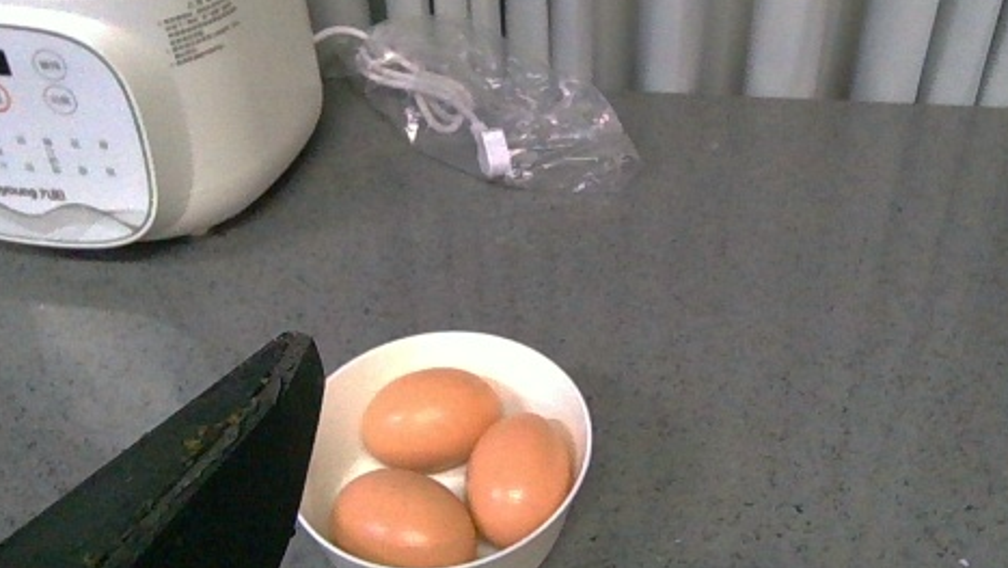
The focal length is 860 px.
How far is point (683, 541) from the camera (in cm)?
35.0
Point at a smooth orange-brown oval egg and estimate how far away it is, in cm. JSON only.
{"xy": [398, 519], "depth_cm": 30.8}
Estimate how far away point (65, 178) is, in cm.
46.0
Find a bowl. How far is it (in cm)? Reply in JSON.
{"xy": [527, 379], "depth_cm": 37.7}
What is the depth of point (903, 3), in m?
0.690
